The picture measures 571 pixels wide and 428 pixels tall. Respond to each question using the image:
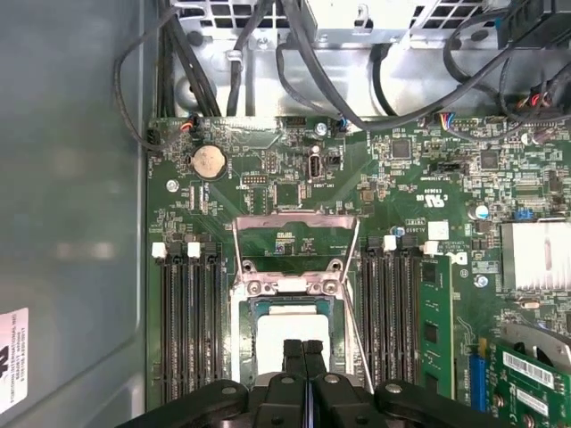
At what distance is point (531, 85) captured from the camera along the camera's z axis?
23.8 cm

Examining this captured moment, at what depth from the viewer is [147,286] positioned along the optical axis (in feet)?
0.72

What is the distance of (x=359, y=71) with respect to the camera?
0.24 meters

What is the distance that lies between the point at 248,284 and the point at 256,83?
0.447 feet

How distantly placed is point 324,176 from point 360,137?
0.04 meters

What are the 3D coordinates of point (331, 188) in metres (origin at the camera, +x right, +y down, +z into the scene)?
(0.031, -0.019, 0.225)

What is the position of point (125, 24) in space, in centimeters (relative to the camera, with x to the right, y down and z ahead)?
(-9.0, -11.0, 19.9)

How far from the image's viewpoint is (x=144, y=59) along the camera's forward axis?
221 mm

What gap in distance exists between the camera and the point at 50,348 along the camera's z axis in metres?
0.13

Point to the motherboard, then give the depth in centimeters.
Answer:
(374, 177), 22.7 centimeters

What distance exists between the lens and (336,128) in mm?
217

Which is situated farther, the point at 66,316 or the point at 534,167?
the point at 534,167

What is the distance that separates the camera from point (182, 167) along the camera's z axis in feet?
0.73

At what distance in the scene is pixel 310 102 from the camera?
0.787 feet

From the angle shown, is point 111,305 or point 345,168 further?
point 345,168

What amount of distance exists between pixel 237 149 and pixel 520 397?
0.21 metres

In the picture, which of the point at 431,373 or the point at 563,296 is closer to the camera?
the point at 431,373

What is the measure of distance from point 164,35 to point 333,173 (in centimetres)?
14.7
